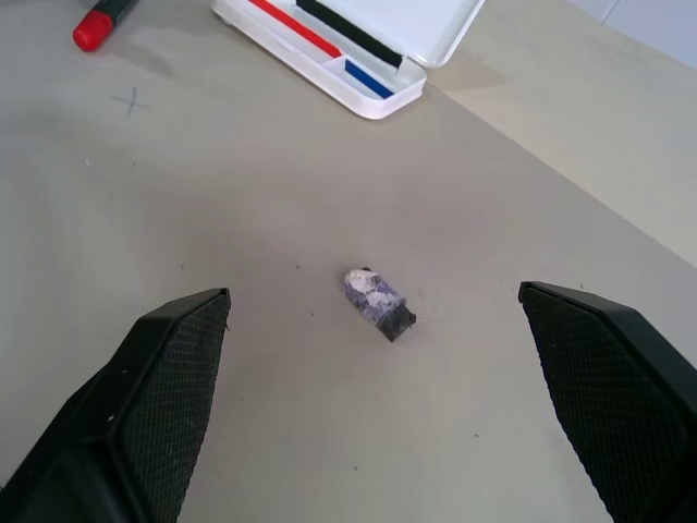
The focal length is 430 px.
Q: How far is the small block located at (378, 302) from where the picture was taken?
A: Roughly 224 mm.
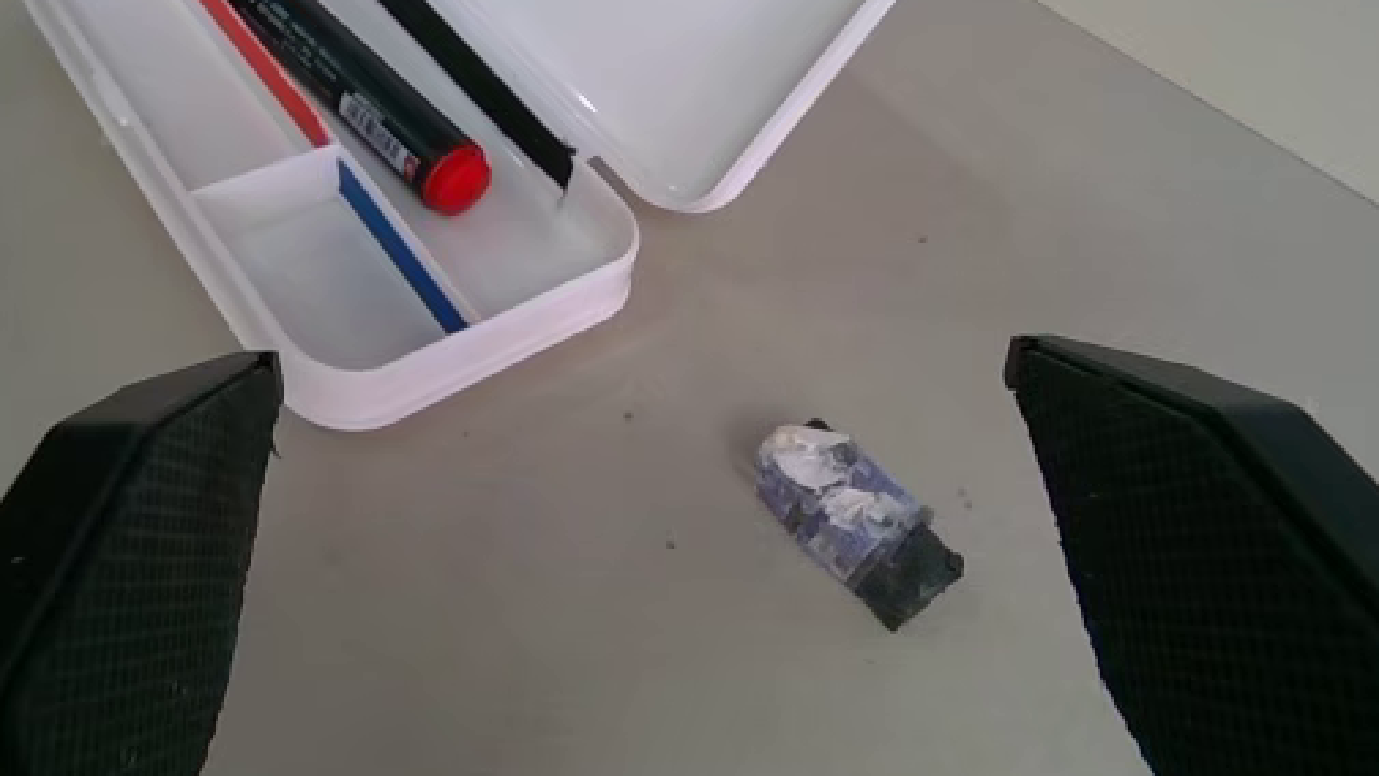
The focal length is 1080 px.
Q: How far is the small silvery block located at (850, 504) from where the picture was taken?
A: Roughly 204 mm.
